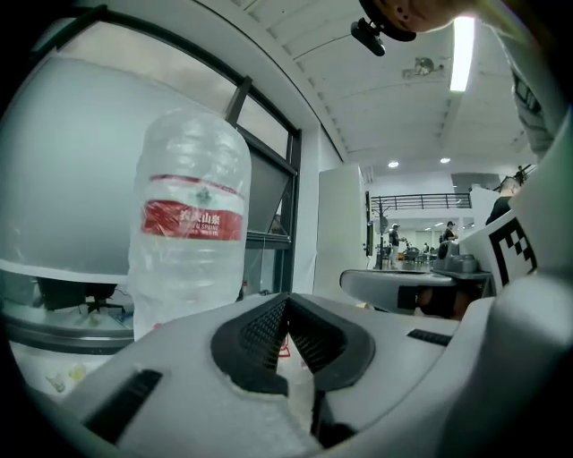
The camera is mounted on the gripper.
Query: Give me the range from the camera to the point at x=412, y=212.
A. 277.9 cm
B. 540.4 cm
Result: B. 540.4 cm
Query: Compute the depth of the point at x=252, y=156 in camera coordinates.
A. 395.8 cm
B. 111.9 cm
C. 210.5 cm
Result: B. 111.9 cm
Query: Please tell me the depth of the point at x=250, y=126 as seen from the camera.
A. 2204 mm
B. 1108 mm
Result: B. 1108 mm
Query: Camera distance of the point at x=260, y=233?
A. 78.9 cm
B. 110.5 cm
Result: B. 110.5 cm
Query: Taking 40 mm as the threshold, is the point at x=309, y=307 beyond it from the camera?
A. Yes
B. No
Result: A. Yes
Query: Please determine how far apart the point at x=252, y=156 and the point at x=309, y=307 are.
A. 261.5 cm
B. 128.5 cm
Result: B. 128.5 cm
